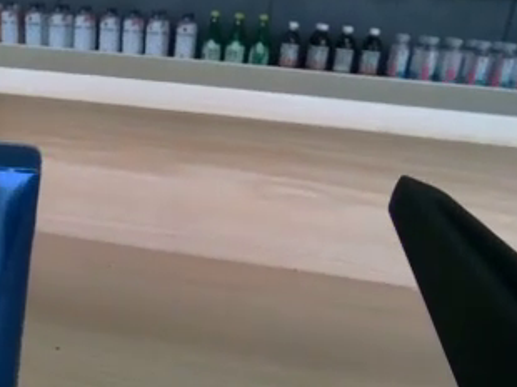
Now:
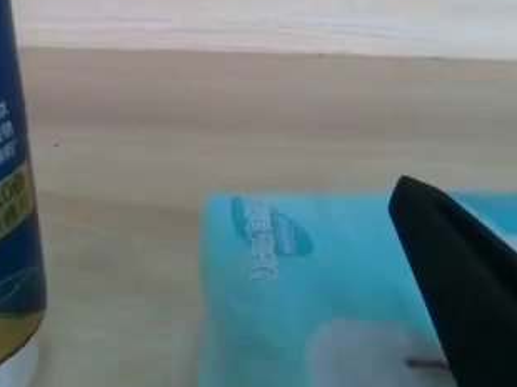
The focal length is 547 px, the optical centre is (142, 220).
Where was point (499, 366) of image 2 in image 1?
on the gripper
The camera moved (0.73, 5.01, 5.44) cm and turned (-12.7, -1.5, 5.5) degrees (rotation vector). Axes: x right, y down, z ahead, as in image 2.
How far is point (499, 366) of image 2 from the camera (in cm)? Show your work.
Match in image 1: it moves with the camera, so can't triangulate
Depth ≈ 8.4 cm
